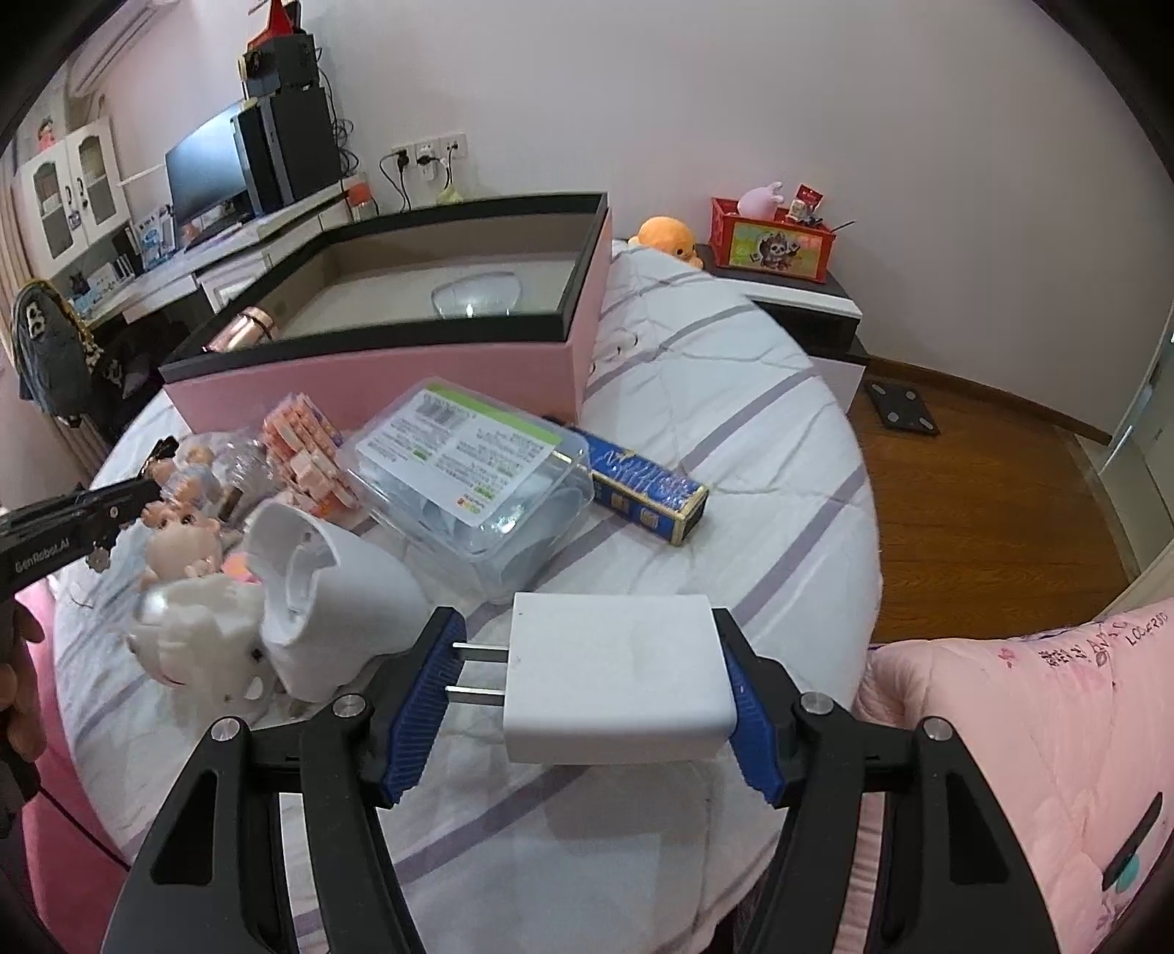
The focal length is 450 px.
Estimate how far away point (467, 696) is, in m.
0.094
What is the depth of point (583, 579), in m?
0.155
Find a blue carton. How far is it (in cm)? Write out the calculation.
Pixel: (646, 489)
Edge pixels: (613, 511), (640, 455)
Size in pixels = √((640 − 613)² + (511 − 455)²) = 62 px
Physical size ≈ 2.4 cm
Depth = focal length × physical size ÷ size in pixels = 450 × 2.4 ÷ 62 = 17.4 cm
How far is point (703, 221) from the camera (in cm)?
114.8
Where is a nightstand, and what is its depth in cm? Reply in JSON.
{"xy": [793, 294], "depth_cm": 97.4}
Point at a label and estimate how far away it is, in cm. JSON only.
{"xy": [470, 470], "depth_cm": 14.8}
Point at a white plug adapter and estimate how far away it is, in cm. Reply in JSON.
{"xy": [617, 676], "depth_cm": 9.2}
